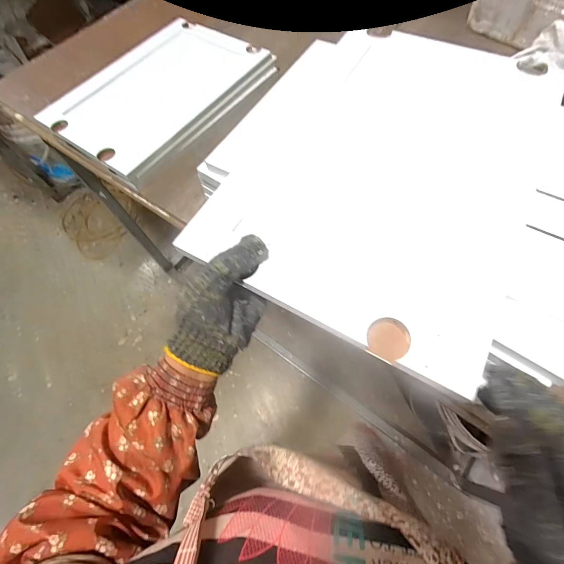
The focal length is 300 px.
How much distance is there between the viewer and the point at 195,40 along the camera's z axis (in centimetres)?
69.2

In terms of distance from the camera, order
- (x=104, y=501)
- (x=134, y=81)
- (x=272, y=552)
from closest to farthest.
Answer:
(x=272, y=552)
(x=104, y=501)
(x=134, y=81)

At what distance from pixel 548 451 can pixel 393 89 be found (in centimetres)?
41.7

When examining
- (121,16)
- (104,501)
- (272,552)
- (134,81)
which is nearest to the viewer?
(272,552)

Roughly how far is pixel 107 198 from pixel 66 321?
0.75 meters

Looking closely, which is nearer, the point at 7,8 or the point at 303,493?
the point at 303,493

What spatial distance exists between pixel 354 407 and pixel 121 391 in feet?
3.43

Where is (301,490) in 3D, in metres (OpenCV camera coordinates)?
(0.016, 0.172, 0.249)

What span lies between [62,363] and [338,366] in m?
1.17

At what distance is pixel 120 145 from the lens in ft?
1.81

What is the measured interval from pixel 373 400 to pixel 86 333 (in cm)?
126.8

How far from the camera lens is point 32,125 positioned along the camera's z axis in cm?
71.6

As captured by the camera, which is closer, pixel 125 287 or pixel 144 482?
pixel 144 482

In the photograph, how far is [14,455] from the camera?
4.030ft

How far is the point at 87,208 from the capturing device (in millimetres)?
1681

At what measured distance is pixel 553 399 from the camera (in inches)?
7.85

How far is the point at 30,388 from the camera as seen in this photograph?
127.4 cm

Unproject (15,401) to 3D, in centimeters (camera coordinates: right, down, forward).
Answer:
(-111.0, 49.8, 125.6)

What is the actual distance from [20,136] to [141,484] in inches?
78.20

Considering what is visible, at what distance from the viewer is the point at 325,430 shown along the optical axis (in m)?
1.15

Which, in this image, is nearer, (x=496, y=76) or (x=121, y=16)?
(x=496, y=76)

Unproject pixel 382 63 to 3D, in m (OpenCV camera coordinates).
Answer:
(0.133, -0.290, 0.399)

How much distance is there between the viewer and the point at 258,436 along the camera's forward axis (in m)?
1.15
